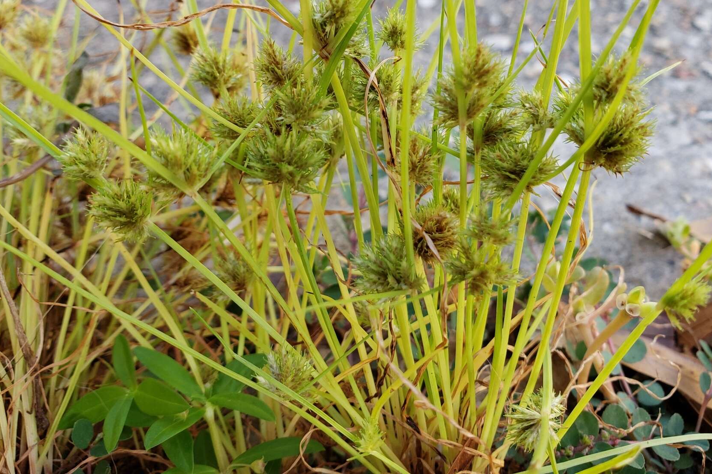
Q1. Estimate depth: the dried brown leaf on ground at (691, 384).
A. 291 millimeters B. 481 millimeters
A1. A

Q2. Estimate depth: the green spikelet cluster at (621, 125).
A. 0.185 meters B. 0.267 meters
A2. A

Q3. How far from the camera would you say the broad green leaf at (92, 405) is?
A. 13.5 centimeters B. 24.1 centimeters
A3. B

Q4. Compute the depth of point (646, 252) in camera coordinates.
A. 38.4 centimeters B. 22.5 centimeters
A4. A

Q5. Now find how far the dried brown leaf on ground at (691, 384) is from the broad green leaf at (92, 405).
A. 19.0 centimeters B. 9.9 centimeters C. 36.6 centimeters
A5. A

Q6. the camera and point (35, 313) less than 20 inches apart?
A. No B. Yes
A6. B

